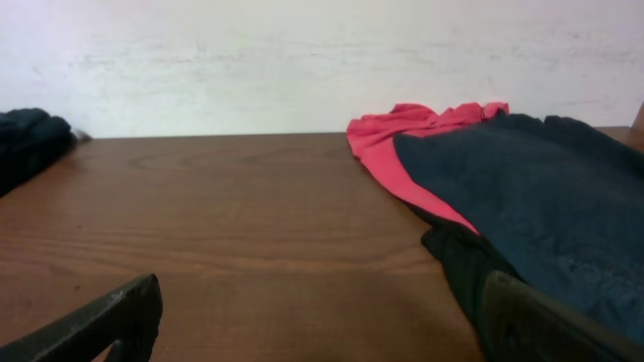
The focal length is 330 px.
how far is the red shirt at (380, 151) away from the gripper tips 16.6 inches
